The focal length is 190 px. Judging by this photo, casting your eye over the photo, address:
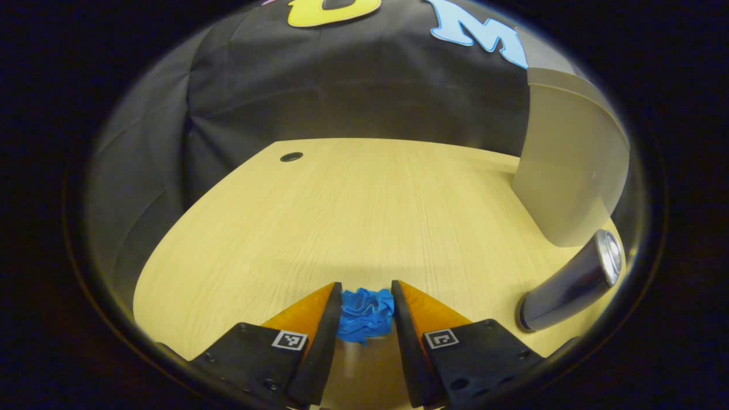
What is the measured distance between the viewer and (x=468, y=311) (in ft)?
0.434

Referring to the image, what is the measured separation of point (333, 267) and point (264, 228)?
120 millimetres

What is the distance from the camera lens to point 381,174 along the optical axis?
334mm

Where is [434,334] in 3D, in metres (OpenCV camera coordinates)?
(0.033, 0.069, 0.062)

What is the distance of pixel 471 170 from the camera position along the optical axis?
1.171ft

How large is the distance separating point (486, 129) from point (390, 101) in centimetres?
29.5

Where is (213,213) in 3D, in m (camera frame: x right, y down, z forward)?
(-0.271, 0.015, 0.251)

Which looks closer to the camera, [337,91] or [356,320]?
[356,320]

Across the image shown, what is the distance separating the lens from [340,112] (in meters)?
0.450

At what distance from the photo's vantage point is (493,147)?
446 millimetres

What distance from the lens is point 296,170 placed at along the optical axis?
356 millimetres

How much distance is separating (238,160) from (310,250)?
63.6 cm

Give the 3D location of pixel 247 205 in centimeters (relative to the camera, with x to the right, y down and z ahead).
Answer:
(-19.8, -0.1, 26.9)

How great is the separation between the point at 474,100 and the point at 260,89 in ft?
2.030

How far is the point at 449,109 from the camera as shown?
15.81 inches

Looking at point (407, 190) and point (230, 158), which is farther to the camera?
point (230, 158)

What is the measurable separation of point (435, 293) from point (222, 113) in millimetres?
809

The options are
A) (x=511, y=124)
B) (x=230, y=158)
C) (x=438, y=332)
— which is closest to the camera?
(x=438, y=332)

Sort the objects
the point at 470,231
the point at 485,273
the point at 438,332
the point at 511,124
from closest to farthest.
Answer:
the point at 438,332 → the point at 485,273 → the point at 470,231 → the point at 511,124

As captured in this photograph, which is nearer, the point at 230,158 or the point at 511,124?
the point at 511,124

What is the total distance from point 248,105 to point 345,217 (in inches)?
21.89

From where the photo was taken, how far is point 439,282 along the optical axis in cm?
16.4

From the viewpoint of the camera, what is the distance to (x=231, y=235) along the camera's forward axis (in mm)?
213
